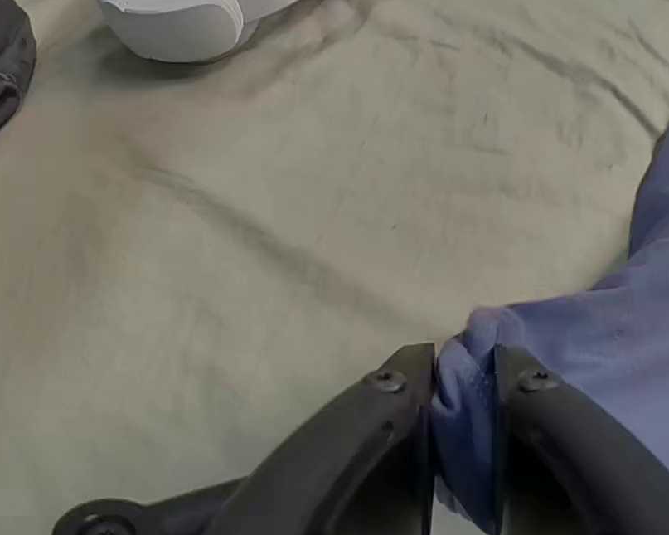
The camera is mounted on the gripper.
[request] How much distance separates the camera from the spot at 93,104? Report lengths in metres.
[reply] 0.301 metres
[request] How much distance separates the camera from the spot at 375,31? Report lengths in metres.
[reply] 0.293 metres
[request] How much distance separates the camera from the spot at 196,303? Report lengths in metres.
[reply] 0.217 metres
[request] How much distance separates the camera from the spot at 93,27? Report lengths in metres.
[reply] 0.358 metres
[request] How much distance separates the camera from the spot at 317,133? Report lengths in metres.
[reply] 0.255 metres
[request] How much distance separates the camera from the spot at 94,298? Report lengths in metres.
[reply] 0.226 metres
